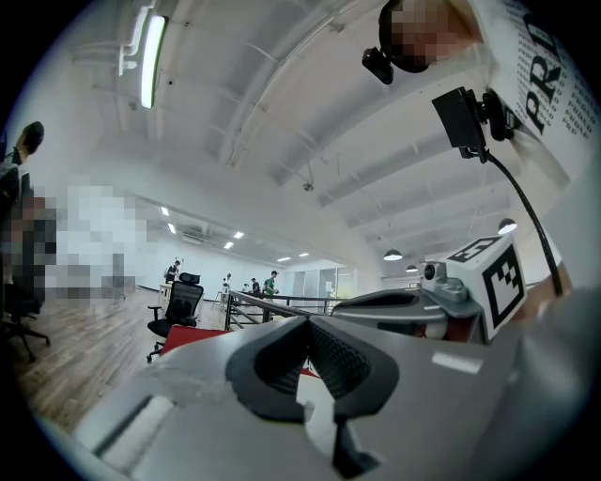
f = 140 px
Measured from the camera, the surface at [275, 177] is 3.0 m away.
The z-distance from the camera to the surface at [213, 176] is 2.2 m.
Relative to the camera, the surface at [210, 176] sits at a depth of 2.2 m.
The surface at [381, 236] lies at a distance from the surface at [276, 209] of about 3.4 m.
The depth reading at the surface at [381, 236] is 4.2 m.
